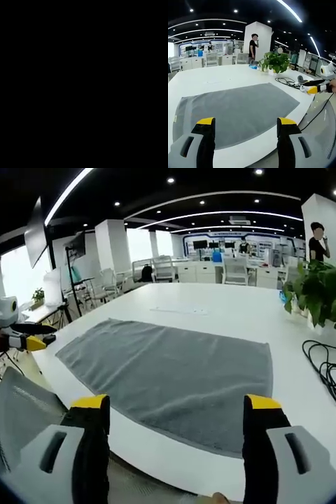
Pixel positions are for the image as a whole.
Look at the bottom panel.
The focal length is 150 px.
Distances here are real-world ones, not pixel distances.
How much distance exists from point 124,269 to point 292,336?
15.919ft

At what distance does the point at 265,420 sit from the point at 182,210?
6.125 m

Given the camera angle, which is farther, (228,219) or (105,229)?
(228,219)

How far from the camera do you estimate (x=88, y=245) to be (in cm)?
390.2

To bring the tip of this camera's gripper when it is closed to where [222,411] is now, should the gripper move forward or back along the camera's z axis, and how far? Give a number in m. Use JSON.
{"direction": "forward", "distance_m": 0.110}

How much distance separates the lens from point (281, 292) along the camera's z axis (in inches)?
26.71

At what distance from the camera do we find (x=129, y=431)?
0.228 m

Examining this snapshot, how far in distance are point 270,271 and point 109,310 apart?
2629 millimetres

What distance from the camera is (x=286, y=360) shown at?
0.303m

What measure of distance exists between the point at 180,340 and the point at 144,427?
0.943 feet

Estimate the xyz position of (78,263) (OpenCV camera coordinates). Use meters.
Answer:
(-3.008, -2.365, 3.793)

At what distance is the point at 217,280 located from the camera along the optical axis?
2639mm

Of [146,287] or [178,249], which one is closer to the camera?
[146,287]

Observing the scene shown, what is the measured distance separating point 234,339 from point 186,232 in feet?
23.683

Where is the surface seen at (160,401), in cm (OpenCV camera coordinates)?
(-1.7, 13.4, 28.2)

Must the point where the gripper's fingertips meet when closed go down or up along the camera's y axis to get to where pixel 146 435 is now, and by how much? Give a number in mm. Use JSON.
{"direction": "down", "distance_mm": 128}

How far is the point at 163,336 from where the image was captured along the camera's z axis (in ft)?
1.626

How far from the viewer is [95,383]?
336mm

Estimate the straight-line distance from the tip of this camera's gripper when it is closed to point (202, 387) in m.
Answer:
0.189

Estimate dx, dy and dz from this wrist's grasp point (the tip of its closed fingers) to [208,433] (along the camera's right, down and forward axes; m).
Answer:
(0.053, 0.118, 0.079)

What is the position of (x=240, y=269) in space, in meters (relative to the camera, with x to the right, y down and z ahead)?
(1.343, -1.236, 2.301)

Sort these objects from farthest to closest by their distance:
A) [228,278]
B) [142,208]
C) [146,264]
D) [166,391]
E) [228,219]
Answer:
[228,219], [142,208], [146,264], [228,278], [166,391]

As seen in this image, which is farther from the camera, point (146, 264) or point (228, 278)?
point (146, 264)

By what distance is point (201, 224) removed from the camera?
5284mm

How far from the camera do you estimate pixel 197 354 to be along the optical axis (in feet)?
1.291

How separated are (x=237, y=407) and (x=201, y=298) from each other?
2.179ft

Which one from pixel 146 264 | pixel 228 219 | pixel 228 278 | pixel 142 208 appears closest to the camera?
pixel 228 278
